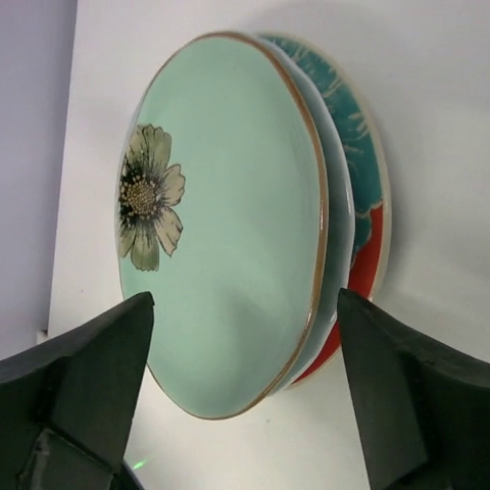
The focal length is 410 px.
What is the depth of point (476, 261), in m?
0.179
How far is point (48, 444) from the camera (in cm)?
7.7
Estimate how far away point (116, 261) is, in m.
0.416
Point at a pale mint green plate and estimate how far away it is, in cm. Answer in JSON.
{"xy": [227, 214], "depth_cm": 20.3}
